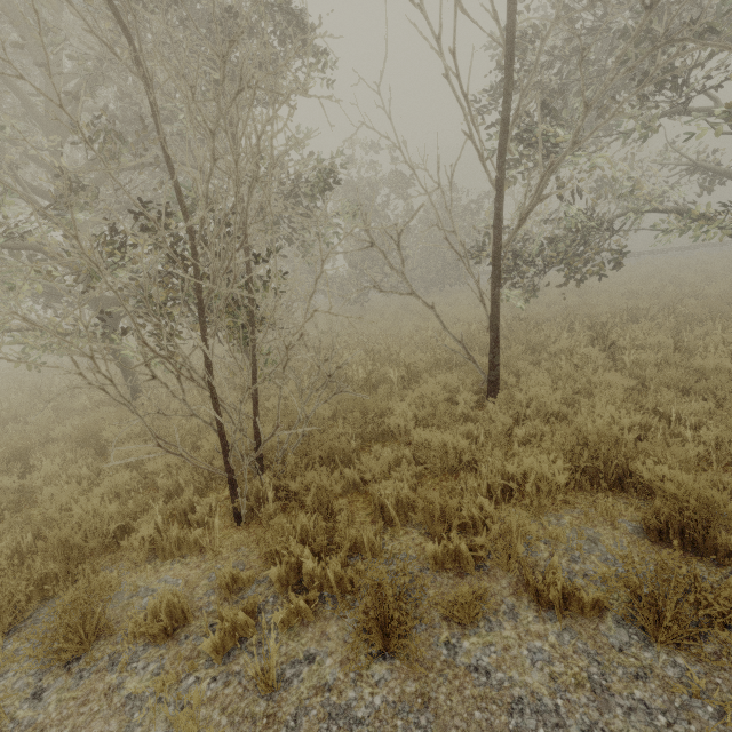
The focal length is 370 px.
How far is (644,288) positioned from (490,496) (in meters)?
15.1

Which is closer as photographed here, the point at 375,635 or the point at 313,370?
the point at 375,635

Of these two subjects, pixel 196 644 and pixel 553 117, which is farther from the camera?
pixel 553 117

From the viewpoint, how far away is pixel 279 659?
271 centimetres

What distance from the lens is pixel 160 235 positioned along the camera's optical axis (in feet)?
12.7

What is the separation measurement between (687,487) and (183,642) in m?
4.31

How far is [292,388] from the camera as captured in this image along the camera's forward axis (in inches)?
305

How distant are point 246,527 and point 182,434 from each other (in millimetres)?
2729

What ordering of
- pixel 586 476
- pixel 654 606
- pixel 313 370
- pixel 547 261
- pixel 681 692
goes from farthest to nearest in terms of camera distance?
pixel 547 261
pixel 313 370
pixel 586 476
pixel 654 606
pixel 681 692

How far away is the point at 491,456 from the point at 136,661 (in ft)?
13.4

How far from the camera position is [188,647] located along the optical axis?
9.43 ft

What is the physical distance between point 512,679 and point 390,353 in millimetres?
6723

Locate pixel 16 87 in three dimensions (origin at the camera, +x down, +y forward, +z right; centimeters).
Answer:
(-500, 657, -627)

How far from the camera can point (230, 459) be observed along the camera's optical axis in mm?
4395

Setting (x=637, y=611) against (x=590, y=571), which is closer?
(x=637, y=611)

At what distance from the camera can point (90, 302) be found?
7906 mm

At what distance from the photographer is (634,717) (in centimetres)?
215

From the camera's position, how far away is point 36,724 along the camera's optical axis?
248 centimetres

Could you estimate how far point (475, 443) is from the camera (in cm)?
544

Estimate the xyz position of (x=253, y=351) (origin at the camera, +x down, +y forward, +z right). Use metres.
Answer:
(-0.20, 5.00, -1.54)

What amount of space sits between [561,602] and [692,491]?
1.49 metres

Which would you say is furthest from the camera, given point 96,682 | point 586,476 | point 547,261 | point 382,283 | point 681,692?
point 382,283
